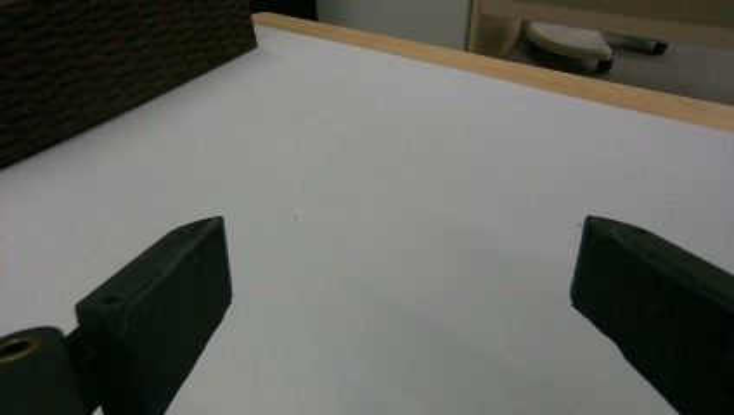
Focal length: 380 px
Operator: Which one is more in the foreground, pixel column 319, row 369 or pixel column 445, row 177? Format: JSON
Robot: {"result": "pixel column 319, row 369"}
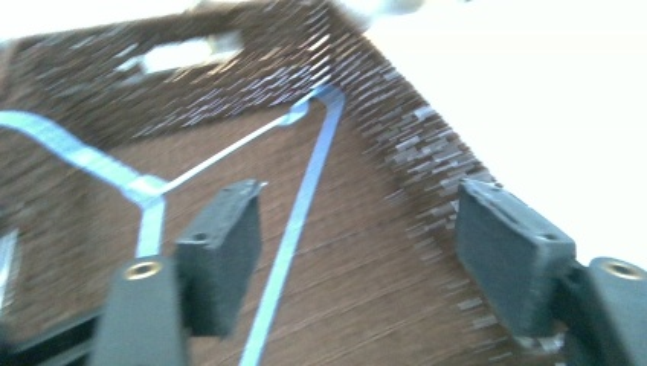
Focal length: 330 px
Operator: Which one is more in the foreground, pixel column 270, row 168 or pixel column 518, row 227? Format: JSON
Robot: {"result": "pixel column 518, row 227"}
